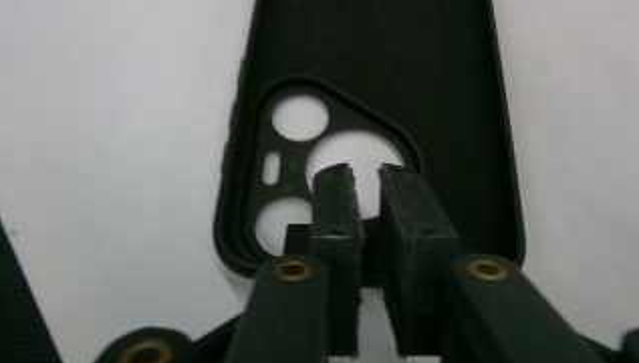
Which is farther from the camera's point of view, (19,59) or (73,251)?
(19,59)

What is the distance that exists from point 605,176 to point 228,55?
0.405 feet

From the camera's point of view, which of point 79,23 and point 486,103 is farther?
point 79,23

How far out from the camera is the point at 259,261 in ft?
0.38

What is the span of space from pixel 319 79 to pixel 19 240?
100 millimetres

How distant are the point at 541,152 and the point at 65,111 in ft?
0.49

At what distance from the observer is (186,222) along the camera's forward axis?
125 millimetres

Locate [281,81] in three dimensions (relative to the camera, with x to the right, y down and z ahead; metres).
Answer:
(-0.012, -0.032, 0.141)

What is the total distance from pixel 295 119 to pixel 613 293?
100 millimetres

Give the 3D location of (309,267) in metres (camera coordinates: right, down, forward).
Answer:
(-0.002, 0.013, 0.068)

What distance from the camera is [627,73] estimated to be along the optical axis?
0.14 meters

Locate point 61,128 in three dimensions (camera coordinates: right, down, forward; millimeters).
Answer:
(-82, -17, 140)

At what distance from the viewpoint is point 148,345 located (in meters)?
0.06

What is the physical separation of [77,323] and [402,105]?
0.360 feet

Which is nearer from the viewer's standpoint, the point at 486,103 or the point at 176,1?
the point at 486,103

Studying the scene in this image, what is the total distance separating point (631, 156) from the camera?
12.7cm

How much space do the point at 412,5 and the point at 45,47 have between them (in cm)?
13.0

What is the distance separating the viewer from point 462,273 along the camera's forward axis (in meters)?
0.07

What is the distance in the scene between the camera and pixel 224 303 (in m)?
0.11

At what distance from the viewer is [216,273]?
11.9 centimetres

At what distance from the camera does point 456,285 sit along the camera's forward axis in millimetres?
64
